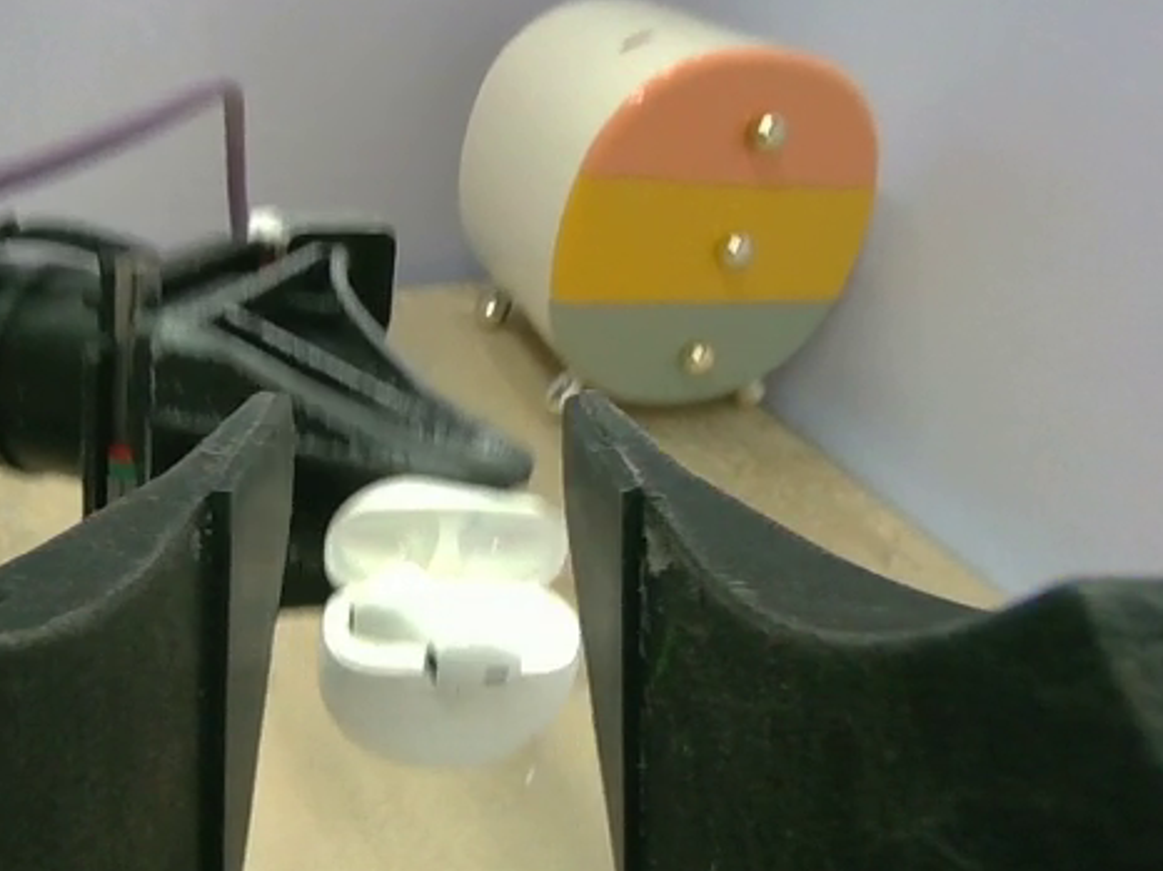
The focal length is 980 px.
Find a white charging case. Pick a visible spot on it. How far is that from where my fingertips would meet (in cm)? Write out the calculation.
Where the fingertips would meet: at (428, 412), depth ≈ 15.0 cm
White charging case: at (450, 645), depth ≈ 17.3 cm
Ahead = object depth - fingertip depth = 17.3 - 15.0 = 2.3 cm
Right of the fingertips ≈ 0.4 cm
Down from the fingertips ≈ 4.4 cm
Distance = √(ahead² + right² + down²) = √(2.3² + 0.4² + 4.4²) = 5.0 cm
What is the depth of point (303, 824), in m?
0.377
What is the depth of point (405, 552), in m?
0.190
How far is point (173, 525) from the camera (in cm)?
9.2
